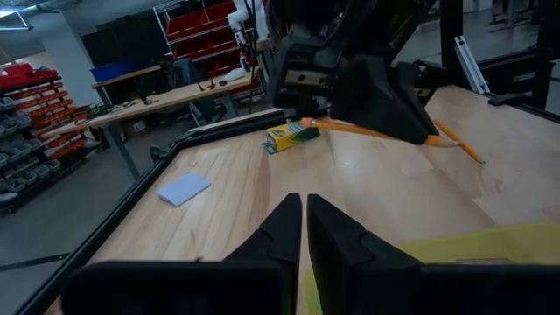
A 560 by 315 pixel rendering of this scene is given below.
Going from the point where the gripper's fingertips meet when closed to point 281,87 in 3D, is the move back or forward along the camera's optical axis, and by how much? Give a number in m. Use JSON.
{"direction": "forward", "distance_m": 0.115}

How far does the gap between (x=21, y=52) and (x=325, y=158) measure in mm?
6487

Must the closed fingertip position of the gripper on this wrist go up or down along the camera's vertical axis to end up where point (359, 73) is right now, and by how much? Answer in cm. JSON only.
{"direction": "up", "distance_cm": 8.8}

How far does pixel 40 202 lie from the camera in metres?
3.41

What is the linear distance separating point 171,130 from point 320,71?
169.86 inches

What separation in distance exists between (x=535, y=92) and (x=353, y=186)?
1.996 ft

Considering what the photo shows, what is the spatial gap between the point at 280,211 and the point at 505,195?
347 millimetres

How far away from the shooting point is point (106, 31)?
4.53m

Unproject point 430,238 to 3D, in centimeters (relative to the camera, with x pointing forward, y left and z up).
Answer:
(29.2, -15.5, -8.1)

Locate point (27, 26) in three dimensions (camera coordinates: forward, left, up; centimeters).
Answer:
(467.1, 423.0, 222.7)

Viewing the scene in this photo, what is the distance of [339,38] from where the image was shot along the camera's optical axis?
0.759 ft

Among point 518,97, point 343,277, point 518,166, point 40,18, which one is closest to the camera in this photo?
point 343,277

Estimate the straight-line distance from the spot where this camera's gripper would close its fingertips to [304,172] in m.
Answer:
0.38

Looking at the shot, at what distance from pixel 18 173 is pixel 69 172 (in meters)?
0.57

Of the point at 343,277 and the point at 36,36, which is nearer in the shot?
the point at 343,277

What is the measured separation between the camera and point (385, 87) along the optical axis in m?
0.22

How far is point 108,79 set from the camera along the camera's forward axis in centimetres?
379.3

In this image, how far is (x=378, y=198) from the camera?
0.37 m

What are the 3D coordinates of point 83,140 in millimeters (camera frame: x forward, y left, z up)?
(4361, 3083, 313)

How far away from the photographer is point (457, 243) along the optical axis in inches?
10.99

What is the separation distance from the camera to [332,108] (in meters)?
0.25

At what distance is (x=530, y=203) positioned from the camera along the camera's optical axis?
302 mm

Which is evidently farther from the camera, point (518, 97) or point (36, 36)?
point (36, 36)

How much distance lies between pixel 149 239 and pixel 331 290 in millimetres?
421

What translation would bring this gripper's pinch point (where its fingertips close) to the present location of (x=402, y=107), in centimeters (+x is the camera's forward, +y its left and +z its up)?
(10.1, -8.0, 5.9)

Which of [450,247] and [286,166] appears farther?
[286,166]

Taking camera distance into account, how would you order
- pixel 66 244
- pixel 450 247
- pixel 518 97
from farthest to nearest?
pixel 66 244, pixel 518 97, pixel 450 247
